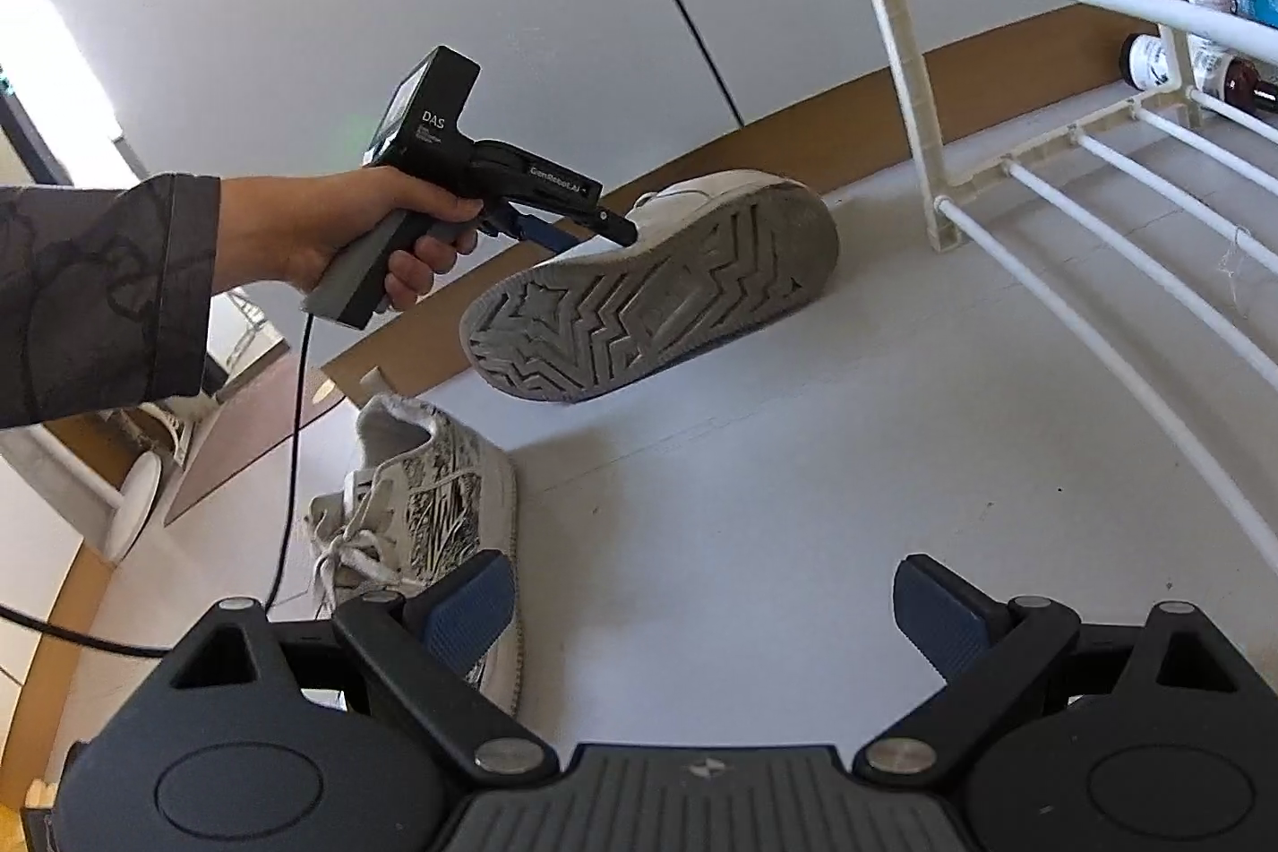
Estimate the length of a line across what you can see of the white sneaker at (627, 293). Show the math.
Real size ≈ 27.3 cm
Opposite edges: (471, 362), (826, 207)
Apparent size = √((826 - 471)² + (362 - 207)²) = 387 px
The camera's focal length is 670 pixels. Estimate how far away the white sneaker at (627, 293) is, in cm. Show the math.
Depth = focal length × real size / apparent size = 670 × 27.3 / 387 = 47.3 cm
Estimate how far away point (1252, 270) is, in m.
0.295
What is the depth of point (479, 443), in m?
0.456
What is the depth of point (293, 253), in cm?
31.3
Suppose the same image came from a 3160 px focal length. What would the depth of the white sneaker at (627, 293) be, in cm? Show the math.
Depth = focal length × real size / apparent size = 3160 × 27.3 / 387 = 222.9 cm
